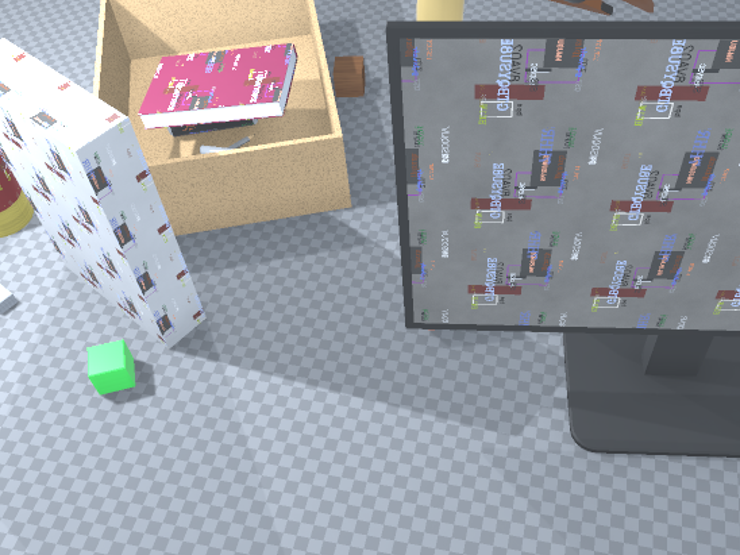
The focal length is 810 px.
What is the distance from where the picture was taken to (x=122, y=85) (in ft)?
3.938

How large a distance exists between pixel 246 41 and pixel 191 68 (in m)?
0.214

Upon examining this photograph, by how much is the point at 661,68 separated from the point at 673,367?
15.71 inches

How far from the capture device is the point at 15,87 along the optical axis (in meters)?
0.770

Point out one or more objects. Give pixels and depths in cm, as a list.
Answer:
- monitor (702, 203): 64.2 cm
- cube (111, 367): 88.1 cm
- box (85, 187): 75.3 cm

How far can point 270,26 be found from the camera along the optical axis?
128.7cm

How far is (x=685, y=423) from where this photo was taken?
818 mm

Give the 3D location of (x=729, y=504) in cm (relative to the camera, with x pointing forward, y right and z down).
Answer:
(77.1, 35.0, 22.1)

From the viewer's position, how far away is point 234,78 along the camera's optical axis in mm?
1076

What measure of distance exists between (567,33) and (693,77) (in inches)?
3.80

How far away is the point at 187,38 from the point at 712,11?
837 millimetres

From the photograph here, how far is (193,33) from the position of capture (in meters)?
1.276

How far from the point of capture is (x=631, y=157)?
61.2 cm

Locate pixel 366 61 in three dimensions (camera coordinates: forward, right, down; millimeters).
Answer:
(1259, -5, -334)

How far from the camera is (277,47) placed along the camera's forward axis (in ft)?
3.634
